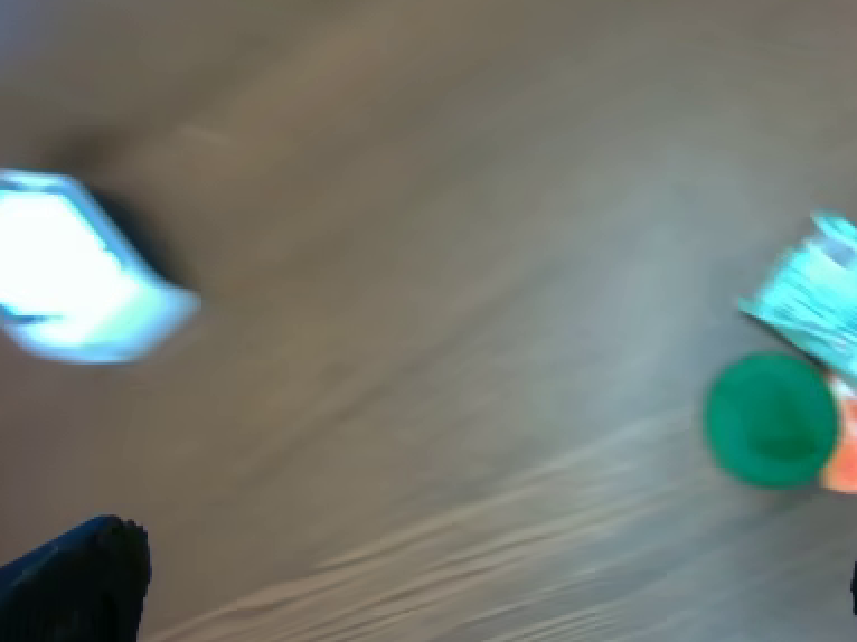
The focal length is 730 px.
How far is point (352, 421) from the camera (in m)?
0.512
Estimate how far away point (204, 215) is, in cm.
57.2
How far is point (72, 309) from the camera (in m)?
0.514
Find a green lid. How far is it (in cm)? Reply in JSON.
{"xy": [770, 419], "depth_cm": 35.5}
